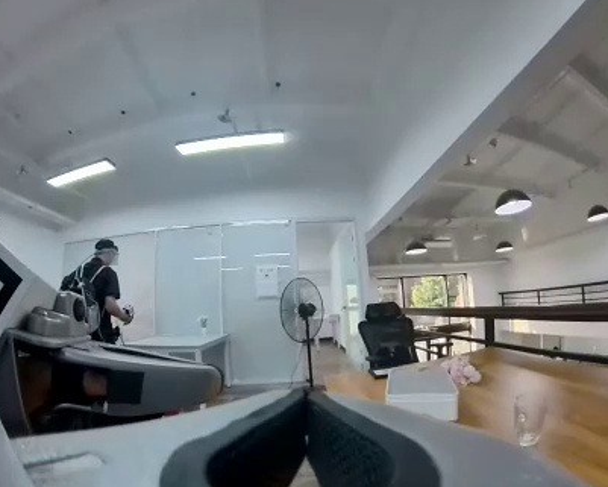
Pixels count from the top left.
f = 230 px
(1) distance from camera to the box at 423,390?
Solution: I'd estimate 0.501 m.
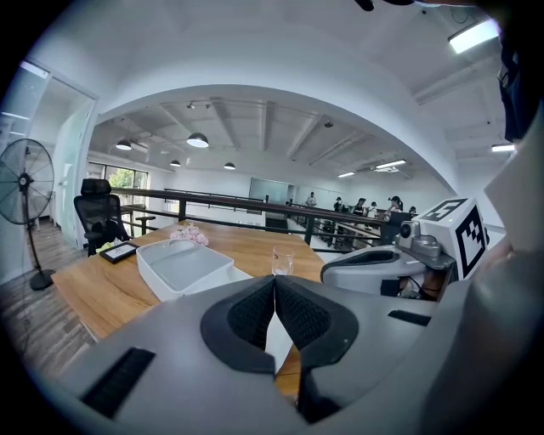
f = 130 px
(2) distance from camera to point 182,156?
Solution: I'd estimate 5.024 m.
